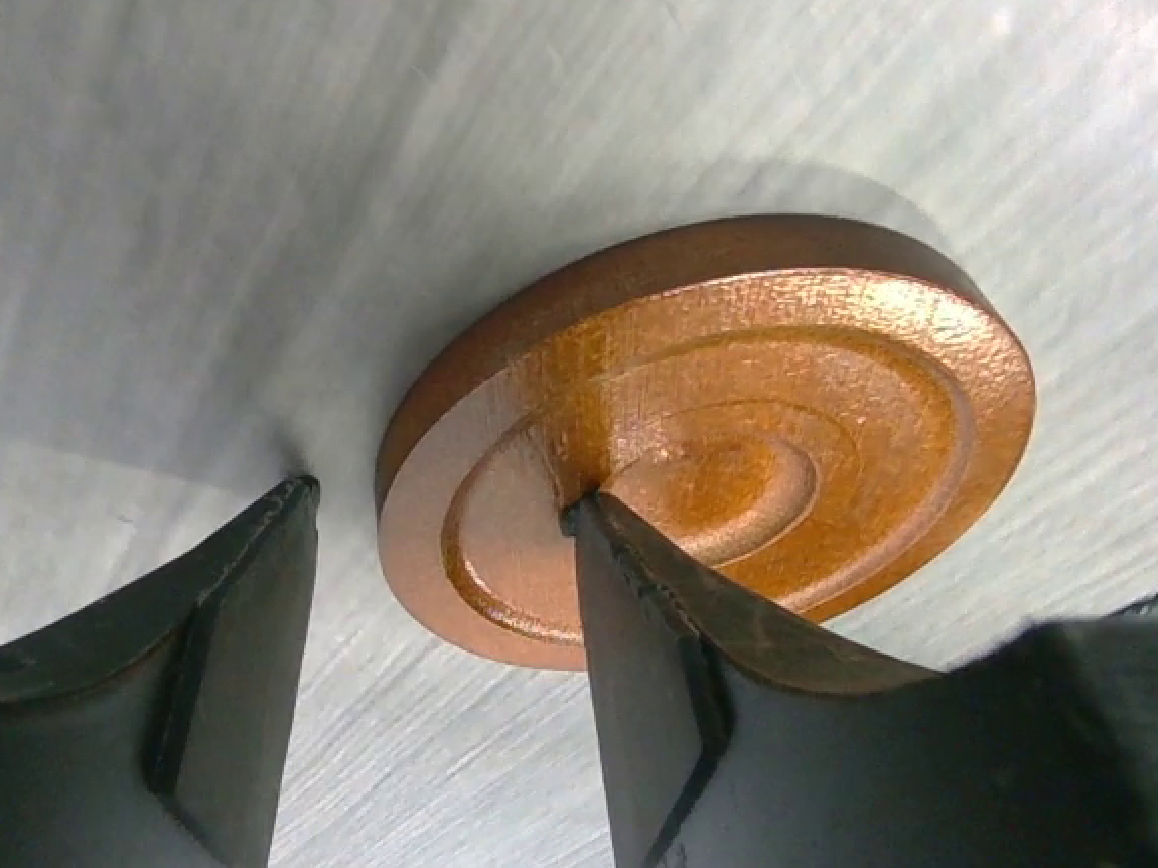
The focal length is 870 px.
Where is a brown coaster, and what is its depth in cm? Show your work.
Pixel: (760, 373)
Edge pixels: (379, 498), (1028, 366)
Apparent span = √((1028 − 379)² + (498 − 366)²) = 662 px
Real span ≈ 10.0 cm
Depth = focal length × real span ÷ apparent span = 870 × 10.0 ÷ 662 = 13.1 cm
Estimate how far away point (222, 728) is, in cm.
8.8
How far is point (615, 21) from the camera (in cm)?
9.5
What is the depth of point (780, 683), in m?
0.06
